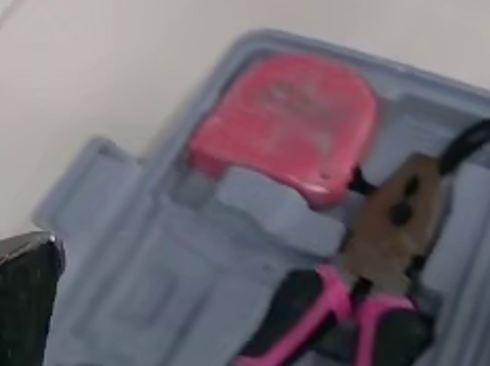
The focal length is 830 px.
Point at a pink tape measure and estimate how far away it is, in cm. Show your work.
Pixel: (297, 118)
Opposite edges: (219, 101), (367, 149)
Span in pixels = √((367 - 219)² + (149 - 101)²) = 156 px
Actual span ≈ 5.8 cm
Depth = focal length · actual span / span in pixels = 830 · 5.8 / 156 = 30.9 cm
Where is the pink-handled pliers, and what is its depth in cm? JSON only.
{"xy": [358, 291], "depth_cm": 26.3}
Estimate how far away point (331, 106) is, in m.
0.30
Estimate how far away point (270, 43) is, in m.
0.33
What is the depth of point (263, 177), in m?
0.29
